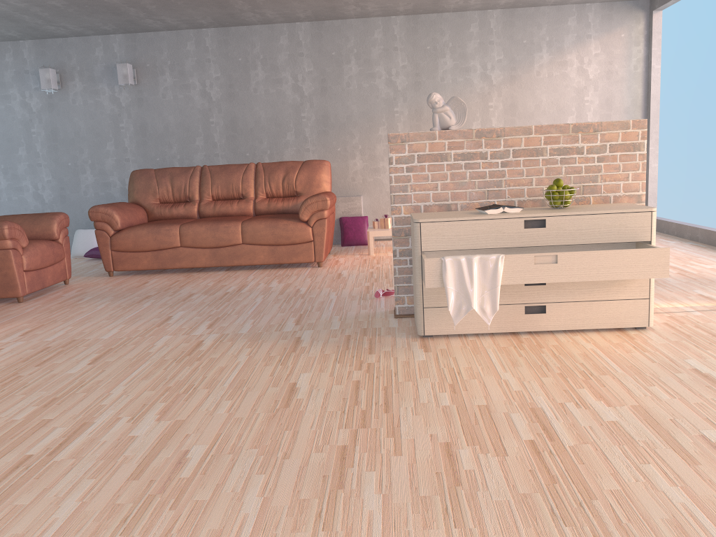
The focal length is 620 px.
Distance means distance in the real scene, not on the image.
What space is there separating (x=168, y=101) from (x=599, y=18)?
4847 mm

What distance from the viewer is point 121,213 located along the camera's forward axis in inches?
222

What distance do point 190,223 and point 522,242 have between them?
3.44 metres

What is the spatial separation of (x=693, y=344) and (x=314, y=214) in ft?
11.0

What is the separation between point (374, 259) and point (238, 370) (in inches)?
124

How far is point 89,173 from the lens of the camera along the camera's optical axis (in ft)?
23.8

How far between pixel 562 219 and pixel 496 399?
1121 mm

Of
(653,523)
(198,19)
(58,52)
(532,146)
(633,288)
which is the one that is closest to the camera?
(653,523)

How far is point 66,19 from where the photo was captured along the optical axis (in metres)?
6.22

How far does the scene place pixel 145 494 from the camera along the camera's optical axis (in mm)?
1773

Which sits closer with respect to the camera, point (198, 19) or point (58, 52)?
point (198, 19)

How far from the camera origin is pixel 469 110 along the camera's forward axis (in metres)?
6.93

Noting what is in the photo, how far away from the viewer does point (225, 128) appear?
7.09m

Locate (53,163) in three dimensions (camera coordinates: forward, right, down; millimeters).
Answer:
(7246, -3558, -1221)

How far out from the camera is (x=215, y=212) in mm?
6072

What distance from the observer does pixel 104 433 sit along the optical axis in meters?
2.21

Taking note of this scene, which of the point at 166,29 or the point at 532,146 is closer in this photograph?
the point at 532,146

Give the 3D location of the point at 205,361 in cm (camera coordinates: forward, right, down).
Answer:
(298, -73, 45)

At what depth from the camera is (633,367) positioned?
2595 millimetres

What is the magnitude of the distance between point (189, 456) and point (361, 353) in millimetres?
1149

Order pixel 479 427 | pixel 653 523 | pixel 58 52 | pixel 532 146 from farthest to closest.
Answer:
1. pixel 58 52
2. pixel 532 146
3. pixel 479 427
4. pixel 653 523

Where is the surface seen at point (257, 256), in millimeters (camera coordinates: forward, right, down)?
(5544, -897, -103)

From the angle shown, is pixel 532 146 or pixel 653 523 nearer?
pixel 653 523
